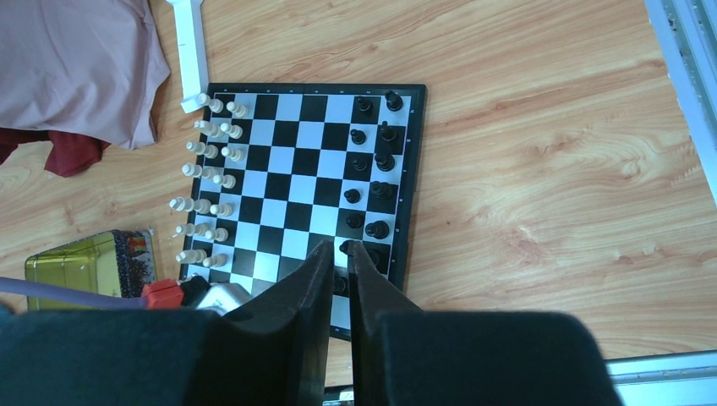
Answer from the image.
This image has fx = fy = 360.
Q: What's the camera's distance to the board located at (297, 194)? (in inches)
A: 16.5 in.
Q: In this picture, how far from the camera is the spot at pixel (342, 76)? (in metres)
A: 0.431 m.
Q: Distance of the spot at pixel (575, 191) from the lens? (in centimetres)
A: 34.6 cm.
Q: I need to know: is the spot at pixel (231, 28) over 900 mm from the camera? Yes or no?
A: No.
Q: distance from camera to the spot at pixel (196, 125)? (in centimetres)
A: 42.4 cm.
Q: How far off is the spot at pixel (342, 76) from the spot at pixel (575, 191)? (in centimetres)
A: 27.8 cm.
